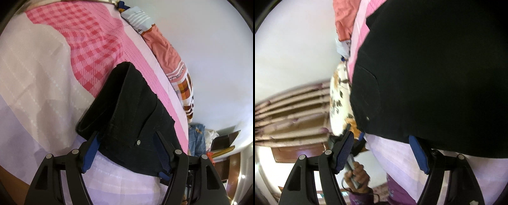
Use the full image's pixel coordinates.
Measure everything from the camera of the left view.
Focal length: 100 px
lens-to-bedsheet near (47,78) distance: 8 cm
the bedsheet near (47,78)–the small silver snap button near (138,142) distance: 16 cm
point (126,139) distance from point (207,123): 139 cm
